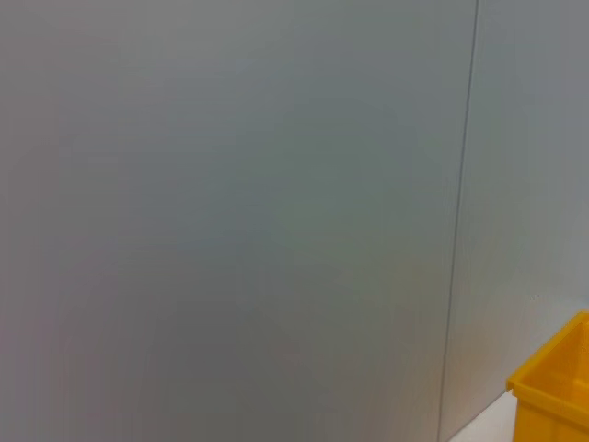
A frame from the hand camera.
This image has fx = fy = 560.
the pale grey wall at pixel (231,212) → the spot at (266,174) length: 27 mm
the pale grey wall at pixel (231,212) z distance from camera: 268 mm
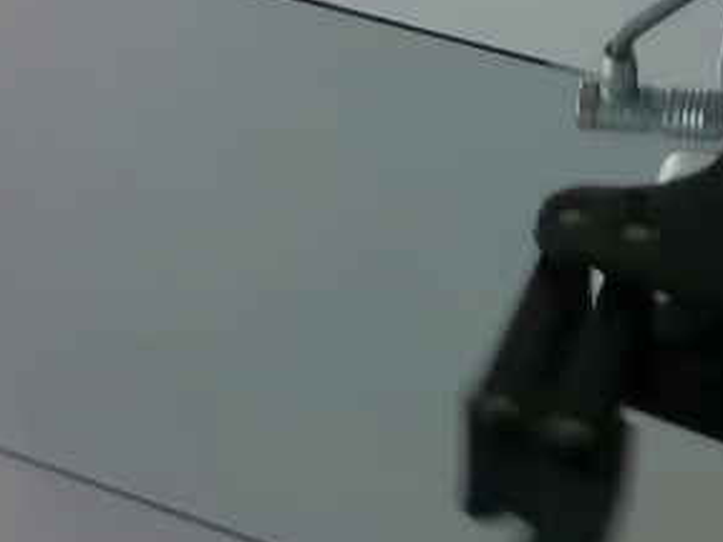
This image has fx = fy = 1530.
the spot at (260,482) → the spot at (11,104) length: 342 mm
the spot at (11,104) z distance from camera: 978 mm
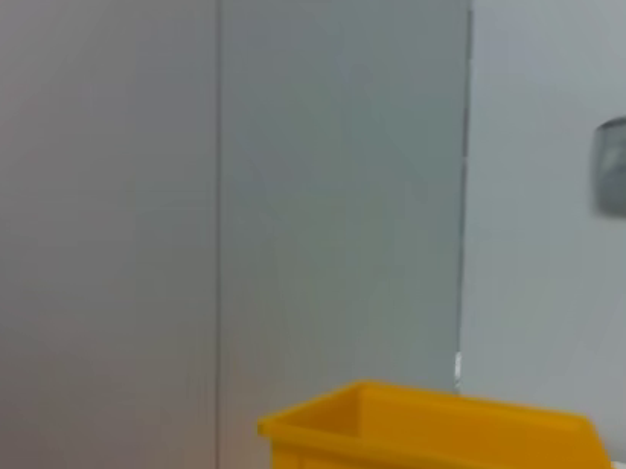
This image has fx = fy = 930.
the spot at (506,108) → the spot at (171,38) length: 459 mm
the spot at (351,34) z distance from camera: 806 mm
